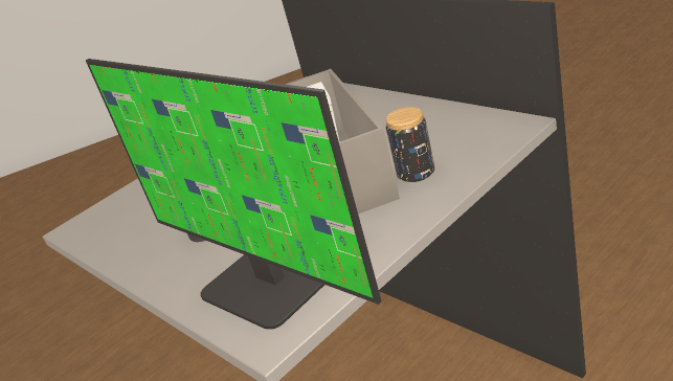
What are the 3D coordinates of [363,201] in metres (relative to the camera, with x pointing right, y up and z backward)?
(0.057, -0.023, -1.494)

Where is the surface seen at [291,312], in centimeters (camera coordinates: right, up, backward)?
(-8.0, -21.6, -127.2)

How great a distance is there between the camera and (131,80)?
1260 mm

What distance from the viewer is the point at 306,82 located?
176.1 centimetres

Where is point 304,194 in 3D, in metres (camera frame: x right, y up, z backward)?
(-0.050, -0.006, -1.099)

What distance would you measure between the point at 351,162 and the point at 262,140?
378mm

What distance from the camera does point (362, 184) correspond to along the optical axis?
1475 millimetres

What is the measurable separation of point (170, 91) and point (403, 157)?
54.1 cm

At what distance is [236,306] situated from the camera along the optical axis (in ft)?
4.340

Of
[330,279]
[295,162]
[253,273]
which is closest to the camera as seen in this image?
[295,162]

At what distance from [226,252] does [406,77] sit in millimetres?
734

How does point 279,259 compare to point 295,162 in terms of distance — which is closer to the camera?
point 295,162

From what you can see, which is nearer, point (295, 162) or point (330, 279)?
point (295, 162)

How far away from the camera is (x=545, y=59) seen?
1.578 metres

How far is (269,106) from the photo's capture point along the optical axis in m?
1.034

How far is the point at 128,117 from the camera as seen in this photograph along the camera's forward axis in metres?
1.347

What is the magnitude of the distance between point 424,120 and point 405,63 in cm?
42.8

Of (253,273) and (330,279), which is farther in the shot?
(253,273)

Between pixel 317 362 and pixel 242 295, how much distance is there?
3.636ft

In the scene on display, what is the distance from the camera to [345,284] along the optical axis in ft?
3.812

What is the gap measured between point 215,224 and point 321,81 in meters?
0.570

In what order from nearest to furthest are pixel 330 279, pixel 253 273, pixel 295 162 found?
pixel 295 162 < pixel 330 279 < pixel 253 273

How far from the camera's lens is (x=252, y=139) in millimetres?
1110
